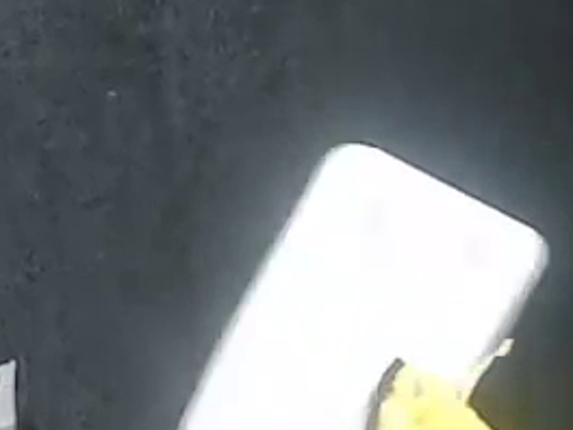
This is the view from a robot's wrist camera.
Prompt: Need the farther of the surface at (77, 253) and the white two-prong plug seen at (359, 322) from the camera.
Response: the surface at (77, 253)

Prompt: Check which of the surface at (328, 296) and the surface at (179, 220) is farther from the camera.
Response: the surface at (179, 220)

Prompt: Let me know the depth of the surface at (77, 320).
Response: 138 millimetres

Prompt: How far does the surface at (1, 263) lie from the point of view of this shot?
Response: 138 millimetres

